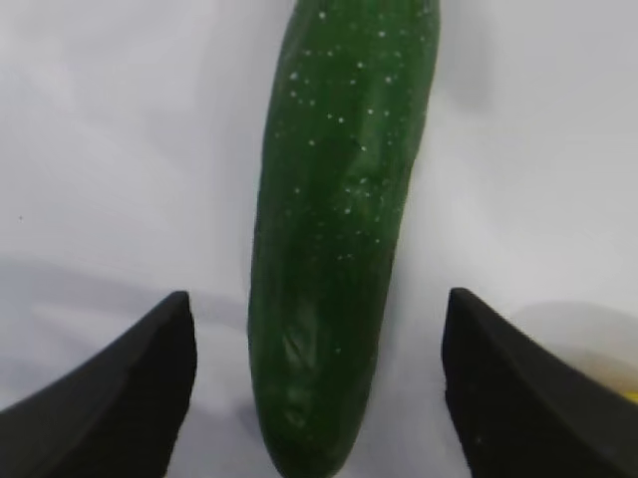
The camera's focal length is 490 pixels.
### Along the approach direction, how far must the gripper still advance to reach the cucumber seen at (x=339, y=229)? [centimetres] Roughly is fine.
The cucumber seen at (x=339, y=229) is 2 centimetres ahead.

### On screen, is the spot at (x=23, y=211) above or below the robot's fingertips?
The spot at (x=23, y=211) appears above the robot's fingertips in the photo.

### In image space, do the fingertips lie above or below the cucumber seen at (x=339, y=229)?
The fingertips appear below the cucumber seen at (x=339, y=229) in the frame.

